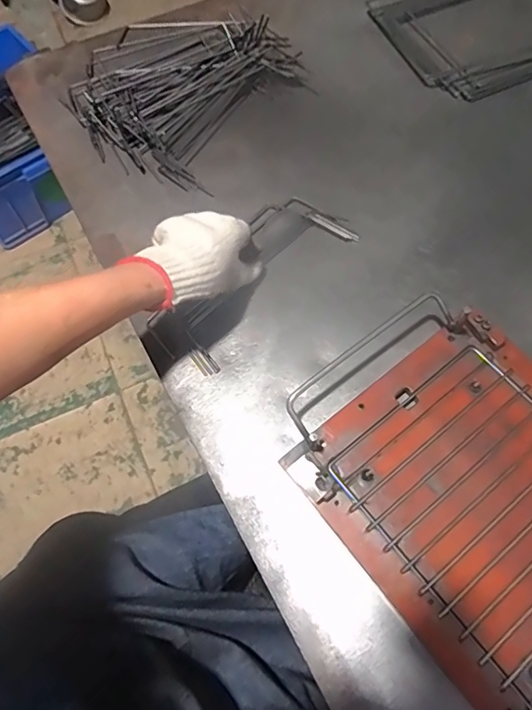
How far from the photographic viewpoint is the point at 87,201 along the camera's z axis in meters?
0.595

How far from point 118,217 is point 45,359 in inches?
10.12

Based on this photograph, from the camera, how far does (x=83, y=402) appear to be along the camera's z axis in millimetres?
1249

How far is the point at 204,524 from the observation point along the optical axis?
0.556 m

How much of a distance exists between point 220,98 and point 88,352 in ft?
2.664

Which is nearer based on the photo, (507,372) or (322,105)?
(507,372)

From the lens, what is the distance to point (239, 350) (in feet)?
1.682

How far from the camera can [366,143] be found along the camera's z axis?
2.026ft

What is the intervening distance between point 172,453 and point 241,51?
0.834m

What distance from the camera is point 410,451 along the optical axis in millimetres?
450

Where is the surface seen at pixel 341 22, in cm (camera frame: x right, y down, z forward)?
(10.7, -47.1, 72.4)

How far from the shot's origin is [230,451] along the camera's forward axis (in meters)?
0.474

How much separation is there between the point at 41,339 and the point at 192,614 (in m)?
0.306

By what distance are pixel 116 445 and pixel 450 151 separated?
929 millimetres

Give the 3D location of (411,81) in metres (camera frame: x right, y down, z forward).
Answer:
(0.192, -0.360, 0.671)

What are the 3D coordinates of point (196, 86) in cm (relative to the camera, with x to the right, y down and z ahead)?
(-8.8, -33.8, 65.0)

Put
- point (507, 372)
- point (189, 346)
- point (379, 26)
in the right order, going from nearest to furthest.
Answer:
point (507, 372) → point (189, 346) → point (379, 26)

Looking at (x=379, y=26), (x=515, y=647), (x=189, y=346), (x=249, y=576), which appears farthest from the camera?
(x=379, y=26)

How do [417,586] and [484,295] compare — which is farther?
[484,295]

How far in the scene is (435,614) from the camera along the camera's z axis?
1.302 feet

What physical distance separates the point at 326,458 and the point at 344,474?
0.021 metres

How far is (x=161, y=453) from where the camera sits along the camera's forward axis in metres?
1.191

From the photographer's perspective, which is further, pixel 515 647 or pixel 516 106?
pixel 516 106
